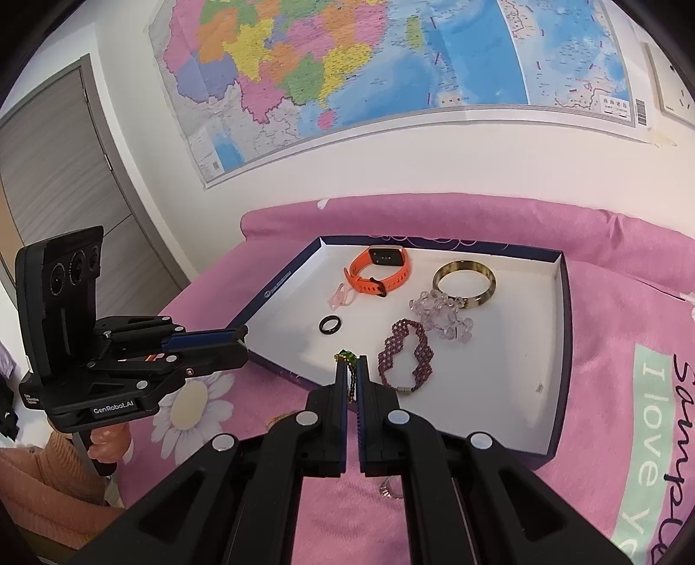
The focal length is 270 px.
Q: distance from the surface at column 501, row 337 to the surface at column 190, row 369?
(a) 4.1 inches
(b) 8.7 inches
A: b
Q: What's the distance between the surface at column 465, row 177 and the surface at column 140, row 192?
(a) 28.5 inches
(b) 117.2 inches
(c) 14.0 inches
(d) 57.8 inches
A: d
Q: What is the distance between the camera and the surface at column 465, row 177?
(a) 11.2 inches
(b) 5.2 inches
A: a
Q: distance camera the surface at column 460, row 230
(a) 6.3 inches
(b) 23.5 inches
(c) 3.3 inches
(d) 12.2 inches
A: d
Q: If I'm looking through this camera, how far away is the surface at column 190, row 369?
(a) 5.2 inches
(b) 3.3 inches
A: a
